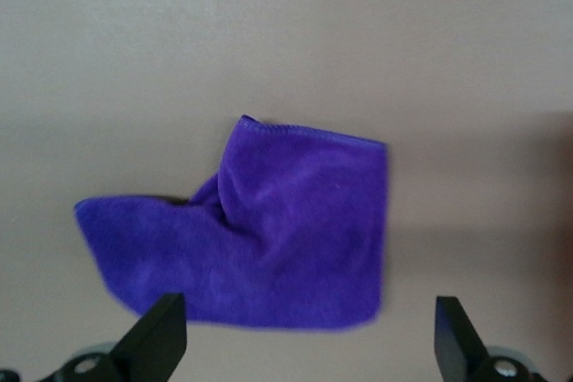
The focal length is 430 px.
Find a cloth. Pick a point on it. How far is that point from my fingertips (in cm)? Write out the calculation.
Where the fingertips would meet: pixel (314, 304), depth ≈ 16.4 cm
Cloth: pixel (275, 246), depth ≈ 30.4 cm
Ahead = object depth − fingertip depth = 30.4 − 16.4 = 14.0 cm
Right of the fingertips ≈ -3.7 cm
Down from the fingertips ≈ 0.9 cm
Total distance = √(ahead² + right² + down²) = √(14.0² + (-3.7)² + 0.9²) = 14.5 cm
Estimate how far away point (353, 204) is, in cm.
30.8
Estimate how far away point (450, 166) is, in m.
0.316
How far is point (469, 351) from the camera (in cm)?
11.4
